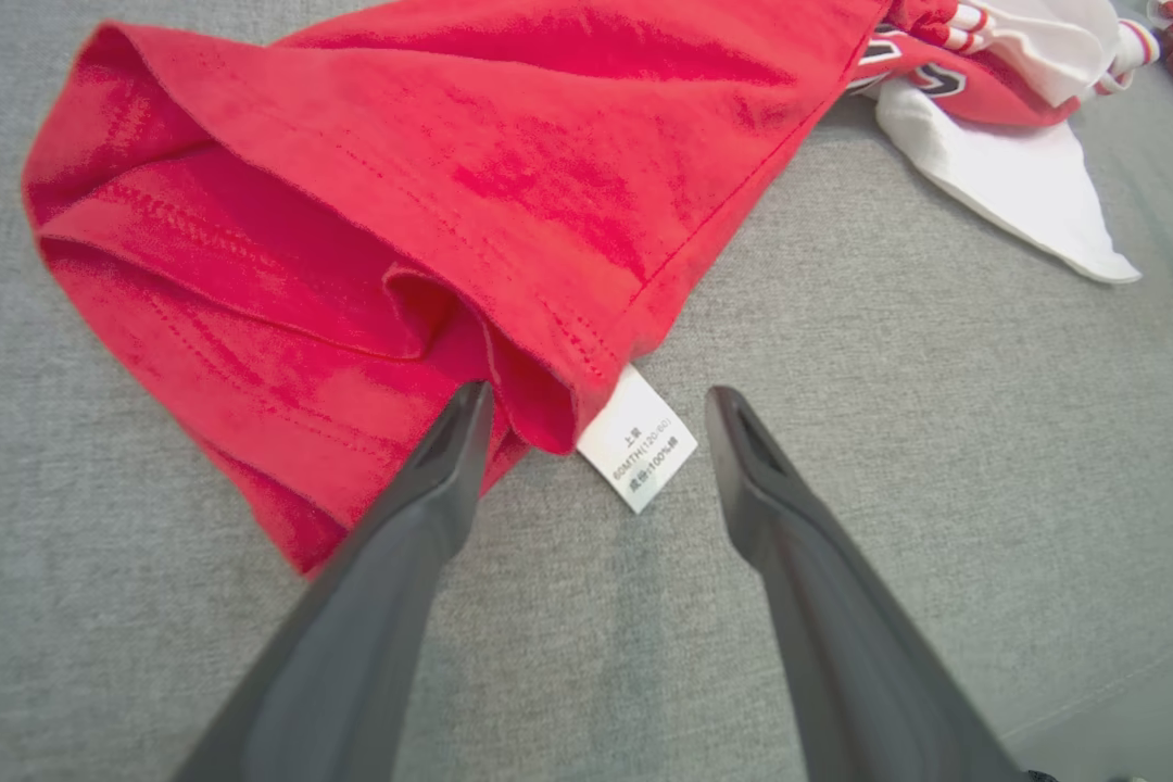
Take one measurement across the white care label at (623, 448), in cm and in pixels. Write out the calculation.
Actual span ≈ 2.5 cm
Edges: (598, 472), (669, 406)
Span in pixels = sqrt((669 - 598)^2 + (472 - 406)^2) = 97 px
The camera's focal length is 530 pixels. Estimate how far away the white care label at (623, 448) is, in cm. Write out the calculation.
Depth = focal length * actual span / span in pixels = 530 * 2.5 / 97 = 13.7 cm
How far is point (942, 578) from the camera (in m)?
0.15
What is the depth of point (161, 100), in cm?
11.0
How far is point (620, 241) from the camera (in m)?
0.14
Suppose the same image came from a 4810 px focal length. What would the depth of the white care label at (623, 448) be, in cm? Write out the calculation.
Depth = focal length * actual span / span in pixels = 4810 * 2.5 / 97 = 124.0 cm
